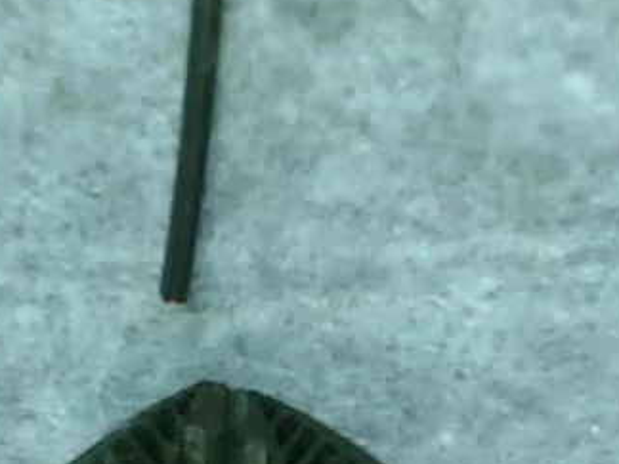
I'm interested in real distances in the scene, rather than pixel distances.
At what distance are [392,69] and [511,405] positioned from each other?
0.056 metres

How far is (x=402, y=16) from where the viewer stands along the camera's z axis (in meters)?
0.128

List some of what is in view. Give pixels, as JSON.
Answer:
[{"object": "black cord", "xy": [186, 230]}]

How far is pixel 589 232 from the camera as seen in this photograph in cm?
13.2

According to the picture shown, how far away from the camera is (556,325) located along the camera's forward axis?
0.438 feet

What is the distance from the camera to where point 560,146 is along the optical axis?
13.0cm

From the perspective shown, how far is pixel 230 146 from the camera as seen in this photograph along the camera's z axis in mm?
132

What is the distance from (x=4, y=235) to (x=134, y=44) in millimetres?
36

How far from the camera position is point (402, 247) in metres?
0.134

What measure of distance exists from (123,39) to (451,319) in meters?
0.066

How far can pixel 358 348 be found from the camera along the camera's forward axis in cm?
13.6

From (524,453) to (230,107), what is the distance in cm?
7.2

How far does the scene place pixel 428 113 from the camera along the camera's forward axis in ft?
0.426

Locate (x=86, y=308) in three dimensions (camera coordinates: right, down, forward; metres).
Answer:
(-0.036, 0.012, 0.137)

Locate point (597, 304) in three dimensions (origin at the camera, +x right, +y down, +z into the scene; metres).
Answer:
(0.044, 0.011, 0.133)
